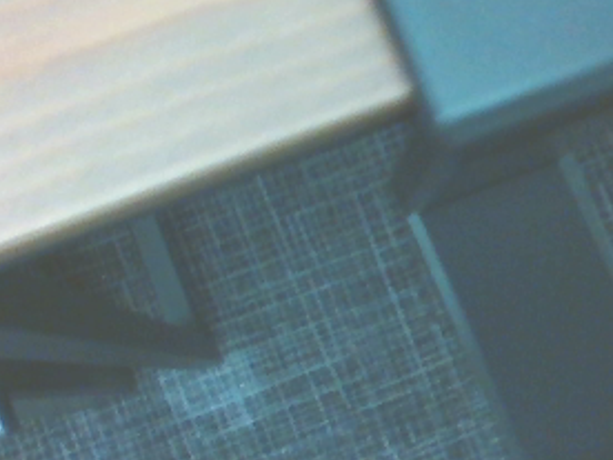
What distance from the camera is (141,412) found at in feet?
3.21

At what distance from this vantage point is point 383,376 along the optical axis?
0.99m

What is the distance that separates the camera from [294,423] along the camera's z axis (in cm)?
98.4

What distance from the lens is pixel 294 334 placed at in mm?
990

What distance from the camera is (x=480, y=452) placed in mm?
987

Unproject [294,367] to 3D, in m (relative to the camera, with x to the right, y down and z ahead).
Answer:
(-0.009, 0.101, 0.988)

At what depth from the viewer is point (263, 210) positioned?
991 millimetres

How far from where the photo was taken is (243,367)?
98.5 cm

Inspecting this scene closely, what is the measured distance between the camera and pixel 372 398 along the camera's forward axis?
38.95 inches

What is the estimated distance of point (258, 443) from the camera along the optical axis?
0.98 metres
